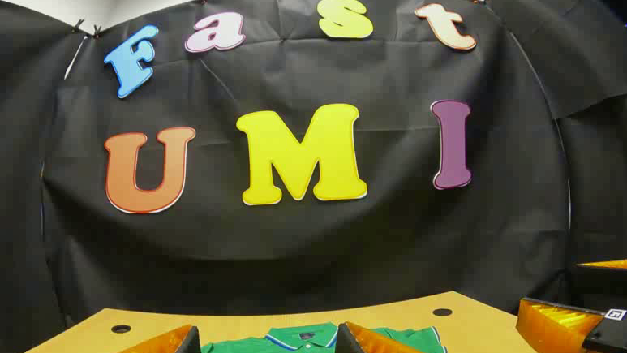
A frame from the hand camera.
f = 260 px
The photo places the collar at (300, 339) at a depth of forty-six centimetres.
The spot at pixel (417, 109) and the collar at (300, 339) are eighty-four centimetres apart.
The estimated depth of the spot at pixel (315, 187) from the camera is seventy-four centimetres.
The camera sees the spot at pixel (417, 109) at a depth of eighty-two centimetres.
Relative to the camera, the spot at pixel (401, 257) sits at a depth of seventy-eight centimetres.
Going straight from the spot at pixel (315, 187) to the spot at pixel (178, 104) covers fifty-three centimetres.
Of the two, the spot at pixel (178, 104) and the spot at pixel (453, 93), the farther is the spot at pixel (453, 93).
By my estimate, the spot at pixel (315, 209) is seventy-four centimetres from the camera.
